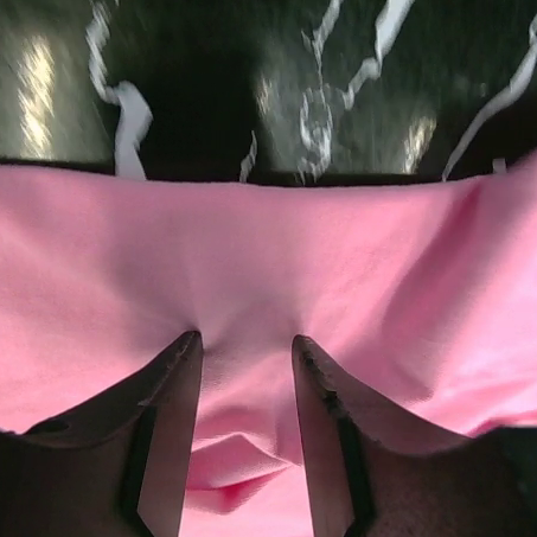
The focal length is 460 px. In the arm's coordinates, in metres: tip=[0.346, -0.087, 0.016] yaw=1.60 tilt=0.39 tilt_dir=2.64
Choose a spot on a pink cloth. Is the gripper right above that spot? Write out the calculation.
Pink cloth: pixel (26, 287)
Spot straight below the gripper: (243, 341)
Error right in the image: about -0.061 m
Error up in the image: about 0.026 m
Image right, in the arm's axes = (cos(yaw), sin(yaw)) = (cos(1.60), sin(1.60)) = (-0.029, 1.000)
Image up, in the arm's axes = (-sin(yaw), cos(yaw)) = (-1.000, -0.029)
Move = error right * image right + error up * image up = -0.061 * (-0.029, 1.000) + 0.026 * (-1.000, -0.029) = (-0.024, -0.062) m
Target = tip + move = (0.346, -0.087) + (-0.024, -0.062) = (0.322, -0.149) m
Length of the move = sqrt((-0.024)^2 + (-0.062)^2) = 0.066 m
Lined up (within 0.02 m)? 0.066 >= 0.02, so no
